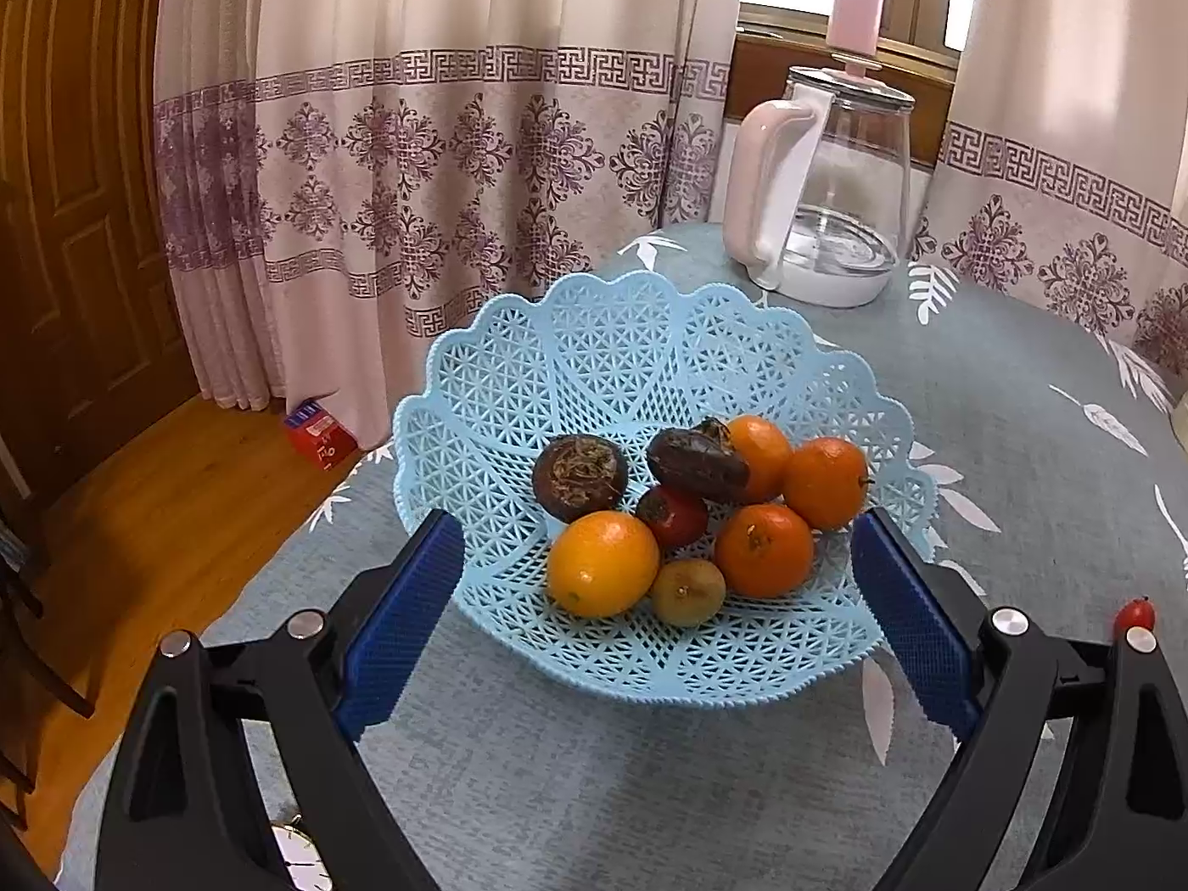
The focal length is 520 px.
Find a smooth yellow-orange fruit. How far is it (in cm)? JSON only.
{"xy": [604, 558], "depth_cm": 16.8}
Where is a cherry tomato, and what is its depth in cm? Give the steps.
Pixel: (669, 512)
Edges: (652, 488), (696, 540)
Size in pixels = sqrt((696 - 652)^2 + (540 - 488)^2) = 68 px
True size: about 2.7 cm
Depth = focal length * true size / size in pixels = 520 * 2.7 / 68 = 20.6 cm
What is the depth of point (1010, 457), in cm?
28.0
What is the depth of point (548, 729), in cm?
14.3
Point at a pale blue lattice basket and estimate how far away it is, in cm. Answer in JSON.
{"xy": [623, 359], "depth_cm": 27.8}
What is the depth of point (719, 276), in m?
0.434
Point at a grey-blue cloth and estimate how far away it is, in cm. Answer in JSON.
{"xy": [538, 796], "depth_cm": 12.2}
